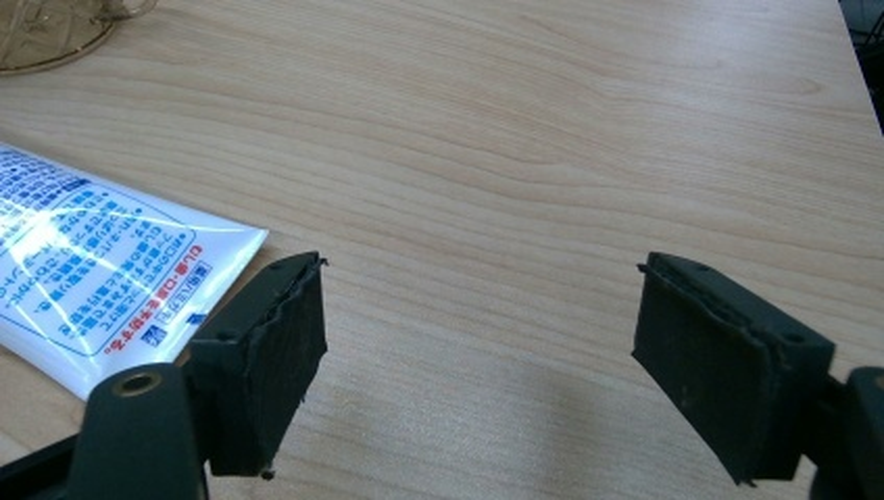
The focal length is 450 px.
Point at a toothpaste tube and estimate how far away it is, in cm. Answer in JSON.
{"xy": [121, 263], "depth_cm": 12.0}
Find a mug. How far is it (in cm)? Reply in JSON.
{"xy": [53, 30], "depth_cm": 18.2}
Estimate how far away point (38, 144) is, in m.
0.163
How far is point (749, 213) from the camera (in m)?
0.159
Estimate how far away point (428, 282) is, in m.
0.139
